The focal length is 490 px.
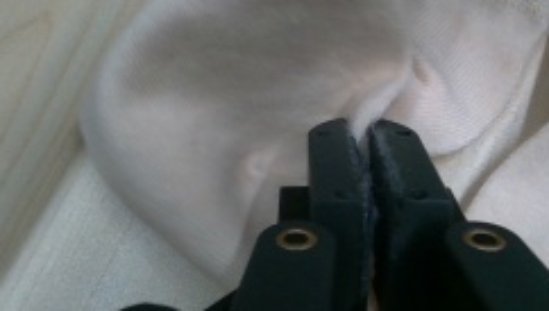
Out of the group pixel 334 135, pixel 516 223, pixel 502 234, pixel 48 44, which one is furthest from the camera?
pixel 48 44

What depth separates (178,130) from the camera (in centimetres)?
9.1

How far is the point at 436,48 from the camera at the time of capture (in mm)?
125

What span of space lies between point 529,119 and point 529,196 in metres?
0.020

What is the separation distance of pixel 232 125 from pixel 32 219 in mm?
57

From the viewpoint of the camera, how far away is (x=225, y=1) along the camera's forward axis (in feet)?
0.254

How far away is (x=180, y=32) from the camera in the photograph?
0.267 feet

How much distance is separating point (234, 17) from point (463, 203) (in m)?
0.070

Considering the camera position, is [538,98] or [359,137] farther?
[538,98]

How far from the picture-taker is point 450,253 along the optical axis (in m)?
0.065

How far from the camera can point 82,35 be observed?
132 mm

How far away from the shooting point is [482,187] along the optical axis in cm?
11.3

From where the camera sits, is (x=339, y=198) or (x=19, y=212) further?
(x=19, y=212)

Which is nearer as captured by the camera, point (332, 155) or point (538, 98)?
point (332, 155)

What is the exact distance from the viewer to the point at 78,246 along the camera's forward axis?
0.116 meters

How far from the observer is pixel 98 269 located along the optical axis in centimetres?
11.5

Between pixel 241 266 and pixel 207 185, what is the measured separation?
0.016 metres

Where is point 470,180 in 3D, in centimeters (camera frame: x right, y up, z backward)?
(4.7, -0.6, -11.5)

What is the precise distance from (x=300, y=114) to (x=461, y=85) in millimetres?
52

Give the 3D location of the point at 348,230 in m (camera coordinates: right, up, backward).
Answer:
(0.011, -0.011, -0.073)

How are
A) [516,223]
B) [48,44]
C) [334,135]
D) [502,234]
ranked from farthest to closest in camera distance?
1. [48,44]
2. [516,223]
3. [334,135]
4. [502,234]

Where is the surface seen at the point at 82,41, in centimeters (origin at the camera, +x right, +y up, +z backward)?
(-5.0, 3.0, -13.1)

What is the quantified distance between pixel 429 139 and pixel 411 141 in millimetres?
34
